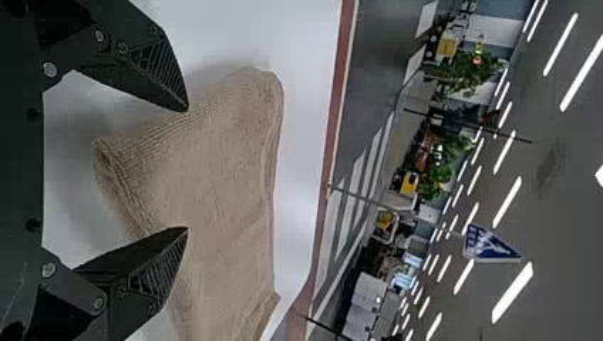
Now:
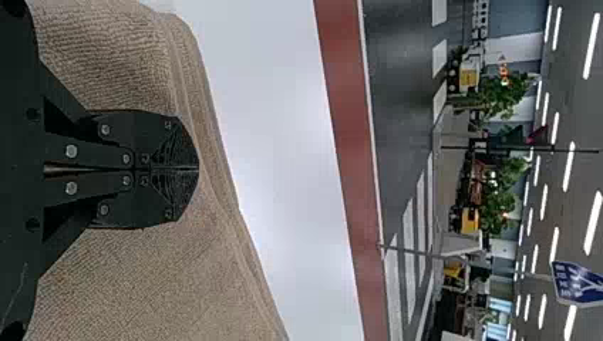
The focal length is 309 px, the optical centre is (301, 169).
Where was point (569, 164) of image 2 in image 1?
[506, 149]
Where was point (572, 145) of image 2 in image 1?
[513, 133]
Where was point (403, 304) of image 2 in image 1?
[334, 243]
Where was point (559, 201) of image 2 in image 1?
[487, 181]
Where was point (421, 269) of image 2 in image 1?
[358, 214]
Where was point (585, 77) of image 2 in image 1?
[544, 74]
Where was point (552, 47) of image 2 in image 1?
[527, 39]
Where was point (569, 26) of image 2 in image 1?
[548, 21]
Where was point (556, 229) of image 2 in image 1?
[477, 205]
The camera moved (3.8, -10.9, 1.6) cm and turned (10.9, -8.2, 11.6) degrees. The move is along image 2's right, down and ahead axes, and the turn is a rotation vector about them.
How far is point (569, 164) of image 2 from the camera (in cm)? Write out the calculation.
In image 1: (506, 149)
Lens distortion: small
Without the rotation = (506, 149) rotated by (-10.9, 8.2, -11.6) degrees = (571, 159)
Shift in y = 159 - 164 = -5 px, too small to triangulate
Depth by eye ≈ 695.9 cm
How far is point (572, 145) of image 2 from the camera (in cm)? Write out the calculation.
In image 1: (513, 133)
Lens distortion: small
Without the rotation = (513, 133) rotated by (-10.9, 8.2, -11.6) degrees = (573, 140)
Shift in y = 140 - 145 = -5 px, too small to triangulate
Depth by eye ≈ 707.4 cm
